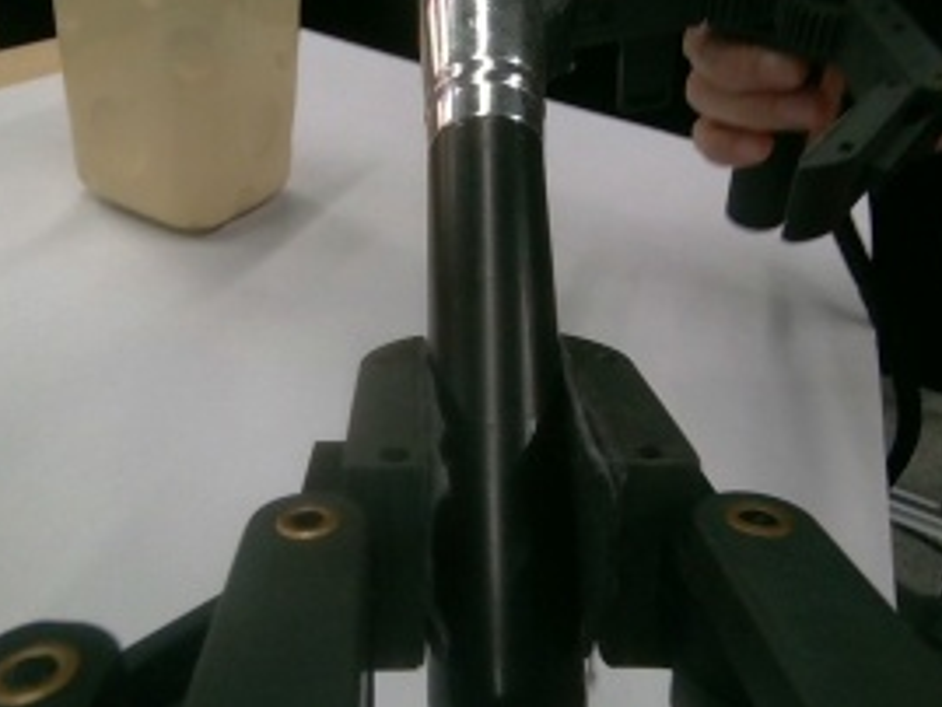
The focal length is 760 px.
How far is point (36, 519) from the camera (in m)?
0.212
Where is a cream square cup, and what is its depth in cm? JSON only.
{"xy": [176, 5], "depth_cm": 27.9}
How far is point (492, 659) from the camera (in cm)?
7.6
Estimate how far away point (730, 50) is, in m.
0.237
